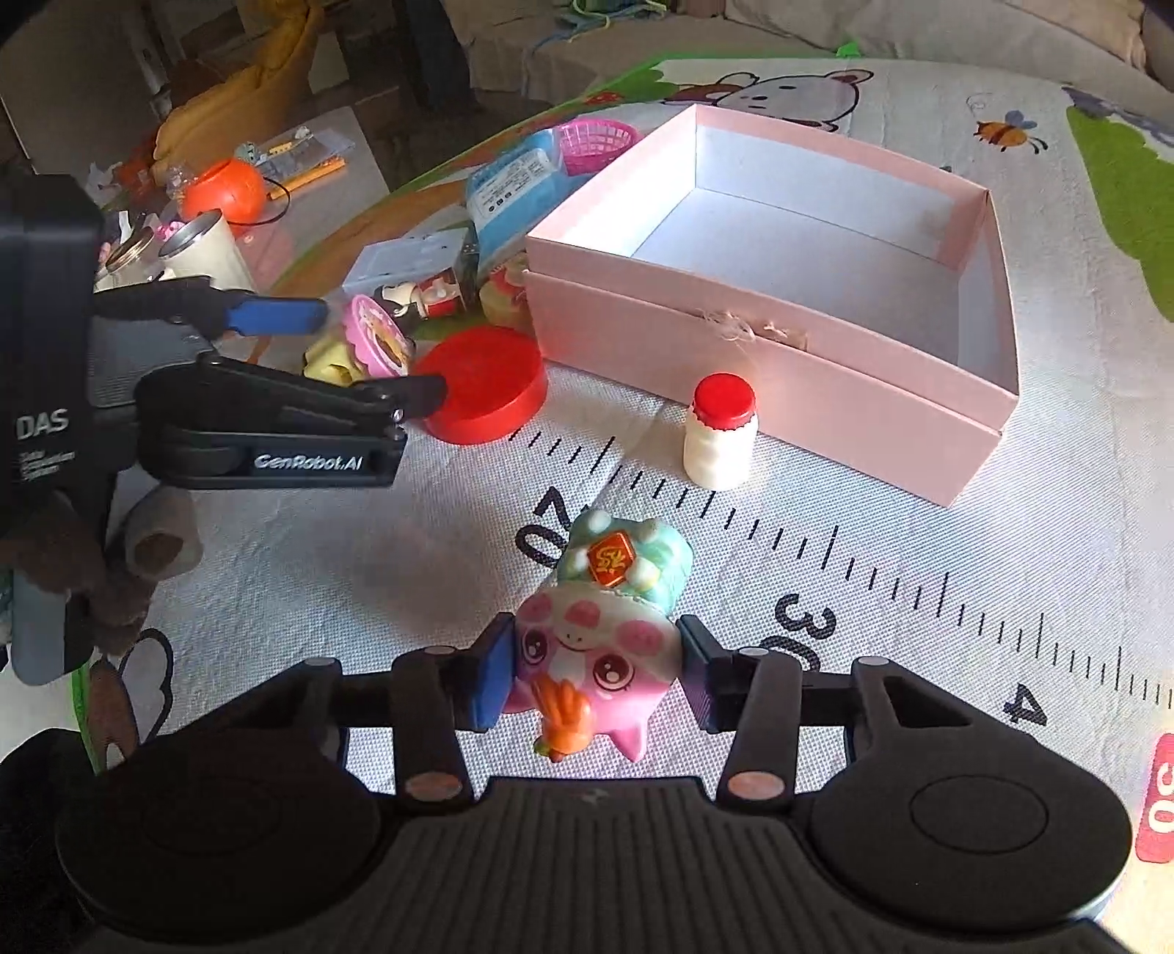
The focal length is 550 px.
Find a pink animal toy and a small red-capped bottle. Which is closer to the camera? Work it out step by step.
Pink animal toy: pixel (588, 654), depth ~ 12.1 cm
Small red-capped bottle: pixel (718, 441), depth ~ 19.4 cm
Compare the depths: 12.1 < 19.4
Closer: pink animal toy
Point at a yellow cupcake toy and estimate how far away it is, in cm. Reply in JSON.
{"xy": [359, 346], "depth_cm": 22.3}
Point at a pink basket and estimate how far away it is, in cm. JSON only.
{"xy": [596, 144], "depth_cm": 36.3}
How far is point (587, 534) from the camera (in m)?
0.14
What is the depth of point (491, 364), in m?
0.25
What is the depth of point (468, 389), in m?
0.24
